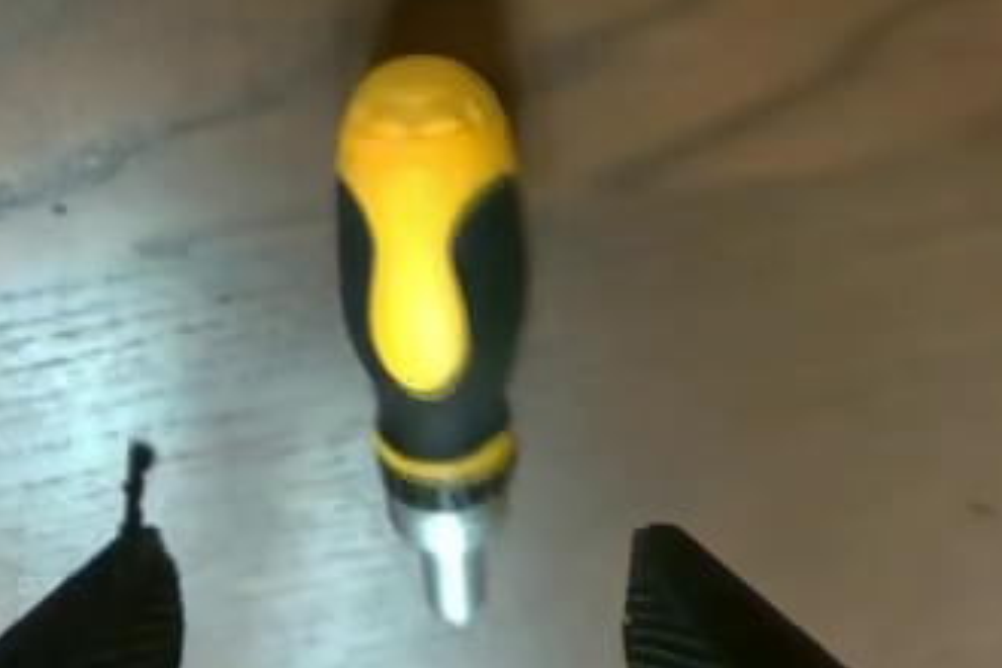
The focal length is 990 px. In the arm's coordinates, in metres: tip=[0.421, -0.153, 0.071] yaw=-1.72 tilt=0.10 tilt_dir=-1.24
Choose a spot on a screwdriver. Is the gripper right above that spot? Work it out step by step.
Screwdriver: pixel (432, 311)
Where the gripper would land: (365, 338)
Error right in the picture: about 0.009 m
Error up in the picture: about 0.006 m
Picture right, in the arm's axes = (cos(yaw), sin(yaw)) = (cos(-1.72), sin(-1.72)) = (-0.149, -0.989)
Picture up, in the arm's axes = (-sin(yaw), cos(yaw)) = (0.989, -0.149)
Move = error right * picture right + error up * picture up = 0.009 * (-0.149, -0.989) + 0.006 * (0.989, -0.149) = (0.005, -0.010) m
Target = tip + move = (0.421, -0.153) + (0.005, -0.010) = (0.426, -0.163) m
Length of the move = sqrt(0.005^2 + (-0.010)^2) = 0.011 m
Lined up (within 0.02 m)? 0.011 < 0.02, so yes
